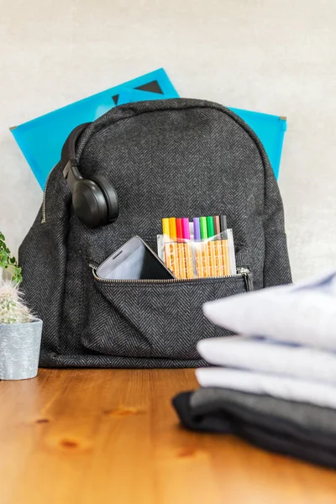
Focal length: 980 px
> how wide the set of colored markers @ 197,247 is? A rough figure will do. Don't use digits.
Nine centimetres.
> Now find how far the black headphones @ 88,190 is from the green marker @ 204,247. A rough figure will do. Don't use digits.
Nineteen centimetres.
> what depth is the green marker @ 204,247 at
A rough figure will do. Don't use digits.
One hundred forty-one centimetres.
> How much distance separates the camera from the black headphones @ 88,190? A rough figure will do. Don't use digits.
One hundred thirty-eight centimetres.
> How wide do my fingers need to spread to hold the black smartphone @ 133,263? A rough figure will do. Don't use digits.
Six centimetres.
